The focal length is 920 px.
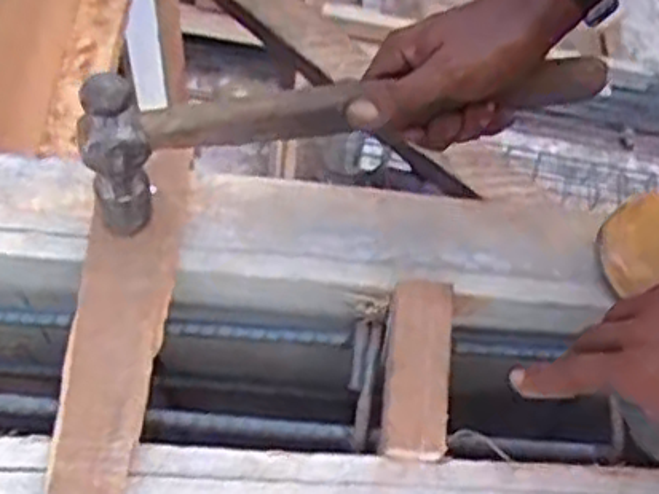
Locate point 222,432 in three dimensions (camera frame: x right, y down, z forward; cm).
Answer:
(-6.3, 11.0, 54.3)

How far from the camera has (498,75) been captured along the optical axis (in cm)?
52.3

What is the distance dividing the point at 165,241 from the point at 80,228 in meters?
0.06

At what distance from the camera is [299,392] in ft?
2.21

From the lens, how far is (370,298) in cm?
55.1

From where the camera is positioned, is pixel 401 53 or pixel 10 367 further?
pixel 10 367

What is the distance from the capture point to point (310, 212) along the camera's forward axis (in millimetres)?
579

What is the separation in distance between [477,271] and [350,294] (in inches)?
3.12

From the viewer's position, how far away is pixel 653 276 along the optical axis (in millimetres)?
547

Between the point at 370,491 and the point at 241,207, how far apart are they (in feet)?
0.62

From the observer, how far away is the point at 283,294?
22.26 inches

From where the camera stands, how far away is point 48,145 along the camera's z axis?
101.7 cm

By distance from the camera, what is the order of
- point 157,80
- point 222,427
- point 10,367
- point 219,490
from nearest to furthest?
point 219,490 < point 222,427 < point 10,367 < point 157,80

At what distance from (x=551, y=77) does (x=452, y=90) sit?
0.275ft

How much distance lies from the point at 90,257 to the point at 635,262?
0.32 metres

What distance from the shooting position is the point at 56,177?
1.866 feet

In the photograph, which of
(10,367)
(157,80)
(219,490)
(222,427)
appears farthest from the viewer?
(157,80)

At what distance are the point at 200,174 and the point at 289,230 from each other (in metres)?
0.07

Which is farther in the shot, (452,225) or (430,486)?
(452,225)

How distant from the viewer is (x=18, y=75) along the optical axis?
92.3 cm

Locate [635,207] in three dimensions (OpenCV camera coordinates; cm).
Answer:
(18.2, -2.3, 54.7)

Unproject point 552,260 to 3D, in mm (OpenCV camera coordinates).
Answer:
(139, 8, 572)

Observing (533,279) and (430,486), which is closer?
(430,486)
